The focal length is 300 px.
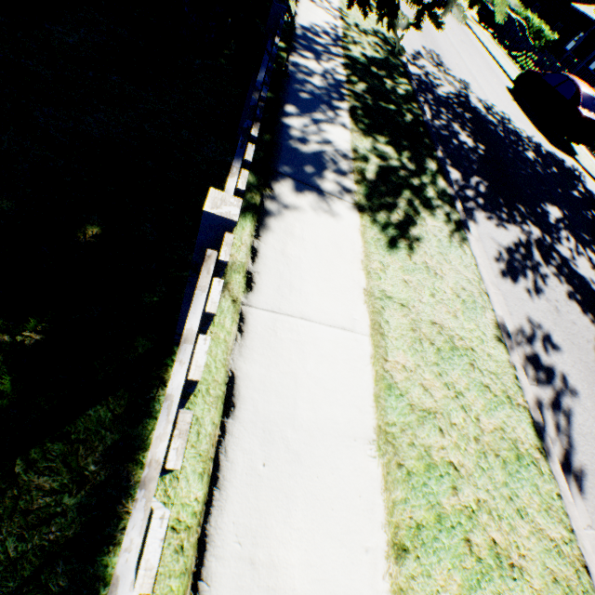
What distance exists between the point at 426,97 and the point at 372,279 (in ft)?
24.0

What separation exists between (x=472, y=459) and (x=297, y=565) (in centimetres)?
168

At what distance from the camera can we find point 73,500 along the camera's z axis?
1476 millimetres

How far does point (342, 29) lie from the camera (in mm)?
7203

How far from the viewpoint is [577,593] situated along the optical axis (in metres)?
2.26

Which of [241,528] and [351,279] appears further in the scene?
[351,279]

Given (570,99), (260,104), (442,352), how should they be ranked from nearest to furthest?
(260,104), (442,352), (570,99)

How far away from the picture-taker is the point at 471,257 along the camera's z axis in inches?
166

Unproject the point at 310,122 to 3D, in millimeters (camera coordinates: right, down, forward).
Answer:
(192, -2490, 4227)

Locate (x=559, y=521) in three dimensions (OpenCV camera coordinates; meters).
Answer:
(2.23, 1.90, 2.53)

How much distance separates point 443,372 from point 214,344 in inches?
85.0

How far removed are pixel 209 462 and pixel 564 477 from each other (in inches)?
139

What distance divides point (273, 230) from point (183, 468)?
2.03 m

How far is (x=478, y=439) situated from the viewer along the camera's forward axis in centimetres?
261

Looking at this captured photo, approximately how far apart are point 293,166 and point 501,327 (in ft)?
10.4

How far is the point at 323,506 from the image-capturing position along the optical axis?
1.84 metres

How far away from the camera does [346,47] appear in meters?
6.59

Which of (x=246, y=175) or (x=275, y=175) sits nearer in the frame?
(x=246, y=175)

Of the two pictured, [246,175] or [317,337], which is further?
[317,337]

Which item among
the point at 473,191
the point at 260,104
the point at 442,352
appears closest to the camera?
the point at 260,104

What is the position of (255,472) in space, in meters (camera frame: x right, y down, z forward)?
(-0.25, 1.05, 1.78)

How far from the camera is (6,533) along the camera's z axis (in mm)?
1337

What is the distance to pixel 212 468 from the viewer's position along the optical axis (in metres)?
1.70
